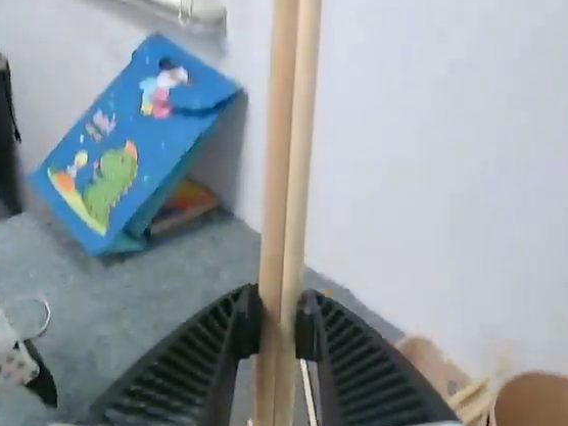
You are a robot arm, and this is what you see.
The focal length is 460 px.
depth reading for the spot at pixel x=213, y=222 (centimetres): 66.7
the spot at pixel x=167, y=288 camera depth (centimetres): 55.6
real distance the spot at pixel x=371, y=394 to the spot at pixel x=213, y=222 (centimetres): 59.2
farther from lens, the spot at pixel x=330, y=39 or the spot at pixel x=453, y=5: spot at pixel x=330, y=39
distance camera to the spot at pixel x=72, y=219 (centimetres): 60.5
the spot at pixel x=371, y=394 depth (from camera) (centimetres): 8.7
camera range to the spot at pixel x=326, y=117 (centimetres): 51.4
